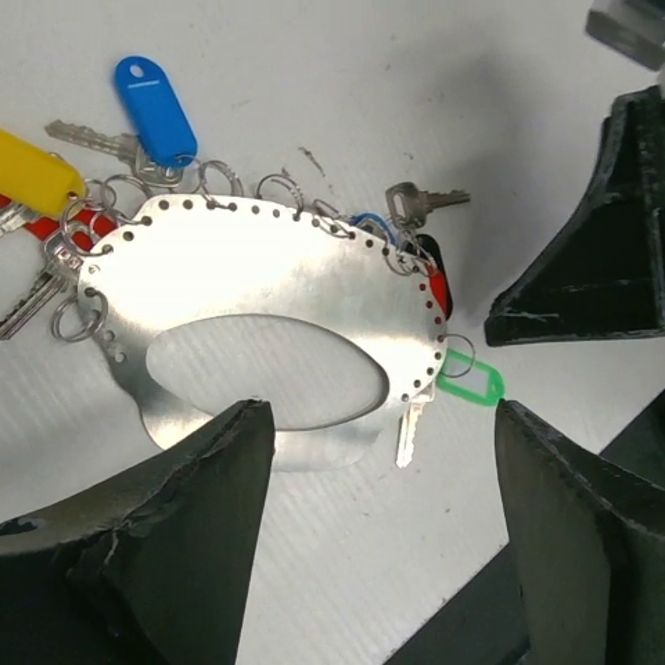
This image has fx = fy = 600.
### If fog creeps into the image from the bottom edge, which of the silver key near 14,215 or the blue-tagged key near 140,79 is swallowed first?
the silver key

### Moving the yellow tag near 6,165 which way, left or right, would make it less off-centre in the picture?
right

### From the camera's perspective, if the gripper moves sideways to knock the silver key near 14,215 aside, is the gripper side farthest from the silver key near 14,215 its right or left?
right

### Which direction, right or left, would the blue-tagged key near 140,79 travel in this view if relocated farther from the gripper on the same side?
left

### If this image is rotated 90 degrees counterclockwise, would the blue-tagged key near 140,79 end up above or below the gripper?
below

